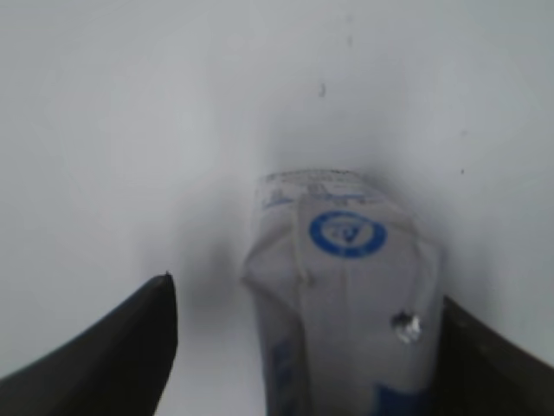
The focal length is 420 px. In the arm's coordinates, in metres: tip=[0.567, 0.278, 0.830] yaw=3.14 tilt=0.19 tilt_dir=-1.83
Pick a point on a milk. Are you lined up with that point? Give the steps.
Milk: pixel (342, 287)
Going straight down, the gripper lands at: (286, 319)
Error right in the image ≈ 0.008 m
Error up in the image ≈ 0.025 m
Image right, in the arm's axes = (cos(yaw), sin(yaw)) = (cos(3.14), sin(3.14)) = (-1.000, 0.002)
Image up, in the arm's axes = (-sin(yaw), cos(yaw)) = (-0.002, -1.000)
Move = error right · image right + error up · image up = 0.008 · (-1.000, 0.002) + 0.025 · (-0.002, -1.000) = (-0.008, -0.025) m
Target = tip + move = (0.567, 0.278) + (-0.008, -0.025) = (0.559, 0.253) m
Distance to move = √((-0.008)² + (-0.025)²) = 0.026 m
Lined up (within 0.02 m)? 0.026 ≥ 0.02, so no
